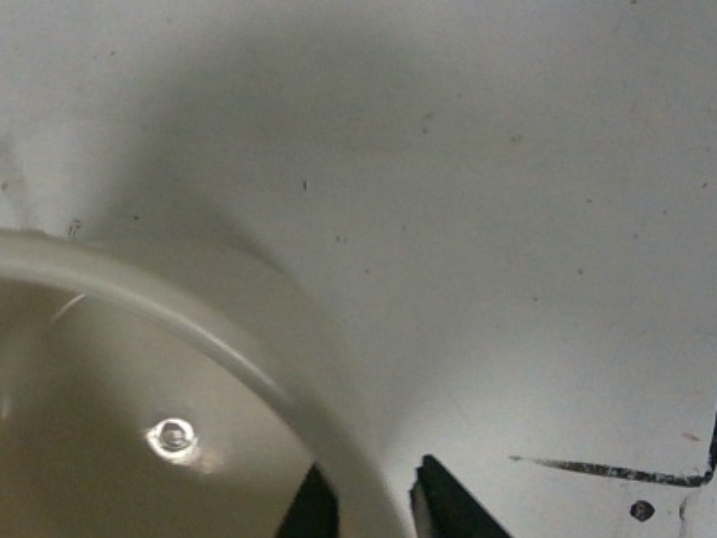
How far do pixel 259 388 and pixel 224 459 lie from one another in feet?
0.277

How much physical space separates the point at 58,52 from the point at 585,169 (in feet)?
0.388

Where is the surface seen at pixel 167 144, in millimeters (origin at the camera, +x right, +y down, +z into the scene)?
(-43, -28, 157)

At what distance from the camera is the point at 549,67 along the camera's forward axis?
0.156 m

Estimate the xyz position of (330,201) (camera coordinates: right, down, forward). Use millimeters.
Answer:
(-6, -14, 156)

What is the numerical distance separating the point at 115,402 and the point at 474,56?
10.6cm

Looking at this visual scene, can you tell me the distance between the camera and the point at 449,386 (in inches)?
6.14

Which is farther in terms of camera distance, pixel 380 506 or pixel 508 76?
pixel 508 76

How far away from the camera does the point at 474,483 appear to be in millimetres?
156

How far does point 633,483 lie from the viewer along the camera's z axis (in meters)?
0.156

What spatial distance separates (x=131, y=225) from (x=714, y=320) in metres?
0.126

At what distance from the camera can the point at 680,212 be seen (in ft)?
0.509

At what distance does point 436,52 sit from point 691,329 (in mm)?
79

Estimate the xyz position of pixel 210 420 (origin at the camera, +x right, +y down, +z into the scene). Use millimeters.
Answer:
(-32, 32, 149)

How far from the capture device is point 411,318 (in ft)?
0.511

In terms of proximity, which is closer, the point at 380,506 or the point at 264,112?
the point at 380,506

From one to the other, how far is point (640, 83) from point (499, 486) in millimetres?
90

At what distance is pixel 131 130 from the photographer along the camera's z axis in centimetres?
15.7

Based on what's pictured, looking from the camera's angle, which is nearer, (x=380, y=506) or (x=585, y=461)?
(x=380, y=506)

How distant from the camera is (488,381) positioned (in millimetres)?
156

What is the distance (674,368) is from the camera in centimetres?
15.5
